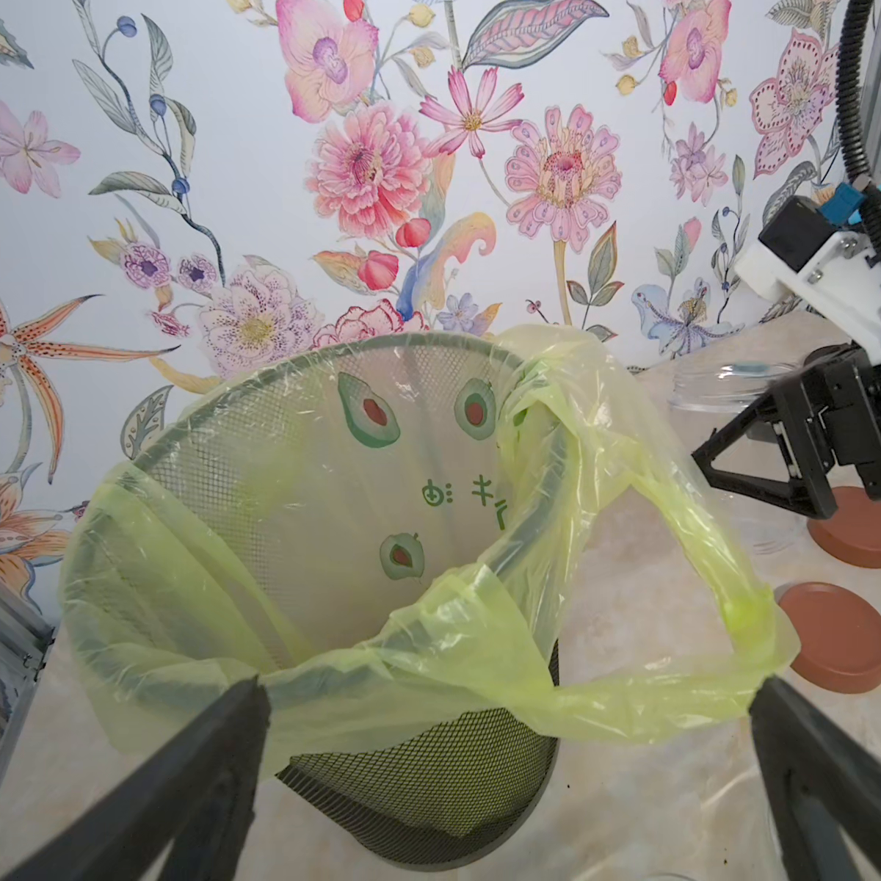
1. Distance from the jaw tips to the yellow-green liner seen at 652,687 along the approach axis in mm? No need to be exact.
65
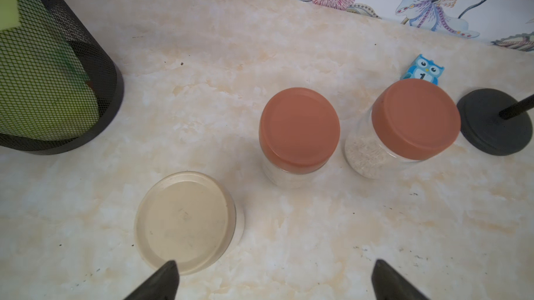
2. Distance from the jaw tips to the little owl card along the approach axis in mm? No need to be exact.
322
